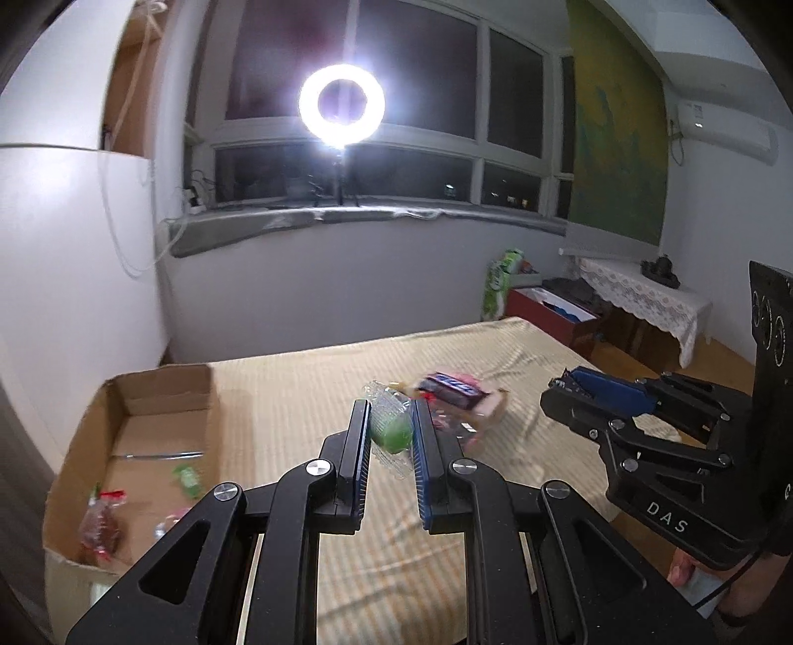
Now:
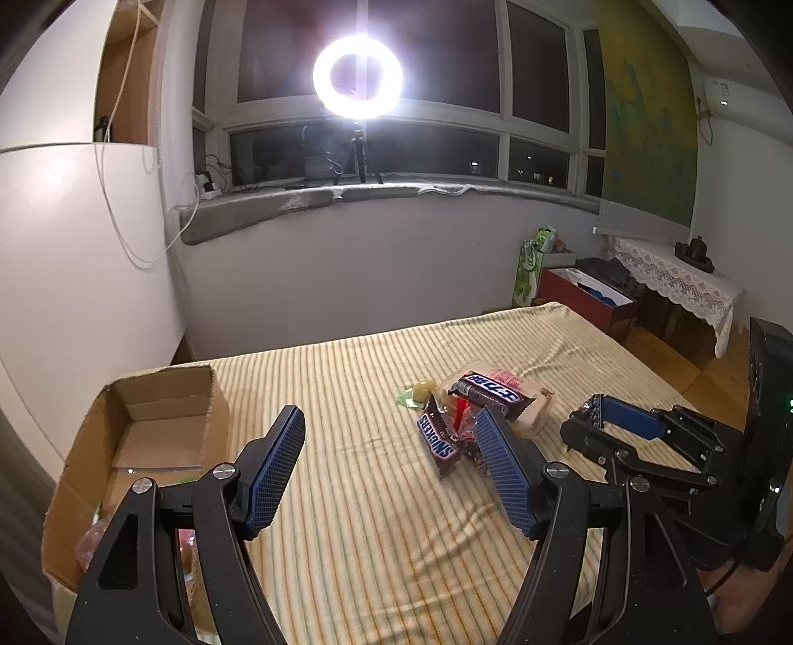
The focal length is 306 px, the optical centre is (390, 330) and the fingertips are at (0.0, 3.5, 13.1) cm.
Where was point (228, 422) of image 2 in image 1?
[221, 417]
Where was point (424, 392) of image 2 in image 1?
[394, 390]
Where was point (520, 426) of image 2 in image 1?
[476, 417]
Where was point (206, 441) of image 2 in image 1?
[208, 433]
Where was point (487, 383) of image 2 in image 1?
[450, 380]
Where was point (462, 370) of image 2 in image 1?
[428, 372]
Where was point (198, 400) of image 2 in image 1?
[194, 397]
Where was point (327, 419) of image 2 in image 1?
[310, 413]
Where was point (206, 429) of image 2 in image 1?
[208, 422]
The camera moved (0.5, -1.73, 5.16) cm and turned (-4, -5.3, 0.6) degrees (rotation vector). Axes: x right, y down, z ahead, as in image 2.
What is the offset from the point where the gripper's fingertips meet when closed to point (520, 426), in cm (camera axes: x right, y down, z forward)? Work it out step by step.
Match in image 1: (476, 417)
Lens distortion: too large to triangulate
Estimated depth ≈ 24.7 cm
Right of the camera ≈ 11.6 cm
Down from the camera ≈ 8.6 cm
Offset = (right, down, depth) − fingertips = (11.6, 8.6, 24.7) − (0.0, 3.5, 13.1) = (11.6, 5.1, 11.6) cm
Between the fingers? no
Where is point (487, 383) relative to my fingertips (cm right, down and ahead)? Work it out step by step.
Match in image 1: (450, 380)
Lens distortion: small
With the camera's turn undone = (450, 380) rotated by (4, 5.3, -0.6) degrees = (480, 358)
Parallax in y = 358 − 383 = -25 px
Pixels from centre = 358 − 330 = 28 px
Depth = (focal length × move down − pixels from centre × move ahead) / parallax = (306 × (-1.73) − 28 × 5.16) / (-25) = (-529.38 − 144.48) / (-25) = -673.86 / (-25) = 27.0 cm
Right of the camera ≈ 8.9 cm
Down from the camera ≈ 4.9 cm
Offset = (right, down, depth) − fingertips = (8.9, 4.9, 27.0) − (0.0, 3.5, 13.1) = (8.9, 1.4, 13.9) cm
Between the fingers? no
